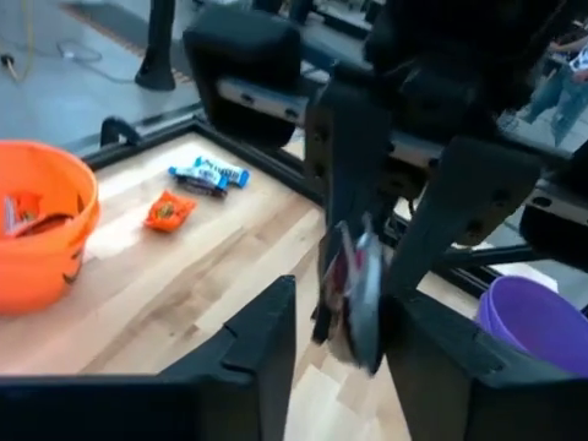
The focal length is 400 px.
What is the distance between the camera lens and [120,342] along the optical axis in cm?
40.1

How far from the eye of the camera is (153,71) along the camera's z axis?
2.577 m

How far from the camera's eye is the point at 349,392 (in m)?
0.434

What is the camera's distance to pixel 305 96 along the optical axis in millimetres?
161

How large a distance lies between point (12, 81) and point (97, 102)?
0.430 m

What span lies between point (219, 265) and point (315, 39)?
0.674 meters

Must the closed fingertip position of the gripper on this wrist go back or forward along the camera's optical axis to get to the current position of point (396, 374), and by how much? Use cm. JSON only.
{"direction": "back", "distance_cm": 2.2}

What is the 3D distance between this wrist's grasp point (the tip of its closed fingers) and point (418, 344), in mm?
37

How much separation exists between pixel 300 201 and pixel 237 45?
540 mm

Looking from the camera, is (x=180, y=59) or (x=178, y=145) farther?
(x=180, y=59)

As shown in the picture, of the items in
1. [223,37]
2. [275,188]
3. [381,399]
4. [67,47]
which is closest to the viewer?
[223,37]

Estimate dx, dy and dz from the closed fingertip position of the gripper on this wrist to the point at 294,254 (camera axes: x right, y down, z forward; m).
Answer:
(-0.012, 0.029, 0.466)

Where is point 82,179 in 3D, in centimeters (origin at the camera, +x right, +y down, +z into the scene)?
(-21.9, -4.3, 41.6)

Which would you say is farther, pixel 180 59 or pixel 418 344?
pixel 180 59

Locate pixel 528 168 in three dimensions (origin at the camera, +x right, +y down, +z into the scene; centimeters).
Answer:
(7.4, -1.6, 12.3)

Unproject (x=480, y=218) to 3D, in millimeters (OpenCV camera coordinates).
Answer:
(65, -1, 137)

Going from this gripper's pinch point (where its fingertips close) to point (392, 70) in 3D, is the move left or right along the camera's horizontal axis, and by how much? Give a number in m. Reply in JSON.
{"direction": "right", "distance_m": 0.022}

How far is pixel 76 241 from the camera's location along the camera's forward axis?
14.63 inches

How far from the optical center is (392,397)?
444 mm

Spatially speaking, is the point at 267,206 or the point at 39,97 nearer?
the point at 267,206

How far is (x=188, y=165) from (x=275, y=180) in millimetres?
150

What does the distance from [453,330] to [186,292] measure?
0.433m

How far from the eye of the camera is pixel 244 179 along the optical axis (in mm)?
662

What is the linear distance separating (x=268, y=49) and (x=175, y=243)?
0.419 metres

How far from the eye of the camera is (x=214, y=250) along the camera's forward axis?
0.535 m

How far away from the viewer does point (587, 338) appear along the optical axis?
453 millimetres

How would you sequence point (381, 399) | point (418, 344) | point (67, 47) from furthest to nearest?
point (67, 47), point (381, 399), point (418, 344)
